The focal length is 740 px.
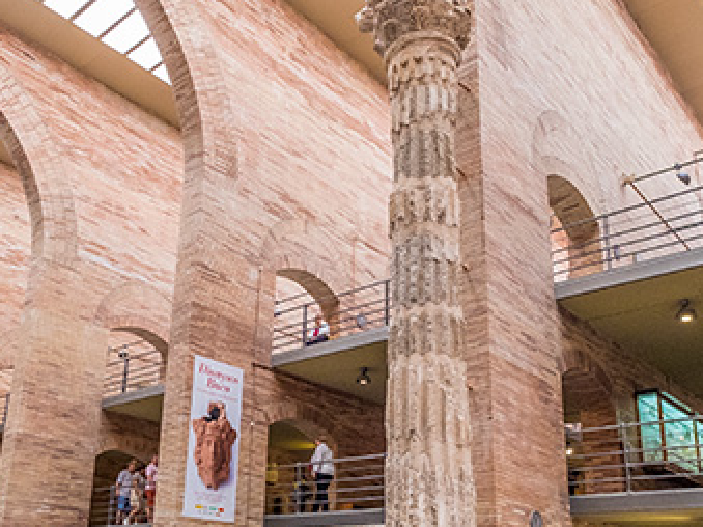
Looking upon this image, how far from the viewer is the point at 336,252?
1655 cm

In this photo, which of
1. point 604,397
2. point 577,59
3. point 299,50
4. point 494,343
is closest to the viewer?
point 494,343

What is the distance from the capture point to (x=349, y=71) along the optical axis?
19.3 metres

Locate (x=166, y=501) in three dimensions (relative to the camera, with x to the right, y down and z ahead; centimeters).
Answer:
(-292, 375, 1118)

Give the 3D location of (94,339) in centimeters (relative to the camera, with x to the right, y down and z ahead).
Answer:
(-579, 174, 1629)

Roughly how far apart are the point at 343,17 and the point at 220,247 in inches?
297

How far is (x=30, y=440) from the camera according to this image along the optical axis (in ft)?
46.5

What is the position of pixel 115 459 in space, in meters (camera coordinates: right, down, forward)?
(-6.51, 5.40, 19.53)

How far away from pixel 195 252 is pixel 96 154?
6729 millimetres

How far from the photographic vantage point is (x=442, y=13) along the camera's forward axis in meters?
9.10

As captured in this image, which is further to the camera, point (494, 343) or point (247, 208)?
point (247, 208)

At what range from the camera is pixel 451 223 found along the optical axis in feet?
27.2

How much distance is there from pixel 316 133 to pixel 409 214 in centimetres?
934

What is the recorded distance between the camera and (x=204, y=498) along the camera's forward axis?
1132cm

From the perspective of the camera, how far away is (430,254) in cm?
808

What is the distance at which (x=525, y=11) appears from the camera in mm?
12864

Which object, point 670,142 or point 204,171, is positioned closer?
point 204,171

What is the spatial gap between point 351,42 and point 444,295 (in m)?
12.4

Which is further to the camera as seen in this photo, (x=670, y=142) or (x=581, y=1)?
(x=670, y=142)

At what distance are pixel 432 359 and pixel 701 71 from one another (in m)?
17.0

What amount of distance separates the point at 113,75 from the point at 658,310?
45.8 feet

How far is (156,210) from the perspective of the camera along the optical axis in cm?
1924

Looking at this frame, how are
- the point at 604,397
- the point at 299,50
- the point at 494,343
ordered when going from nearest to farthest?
the point at 494,343
the point at 604,397
the point at 299,50
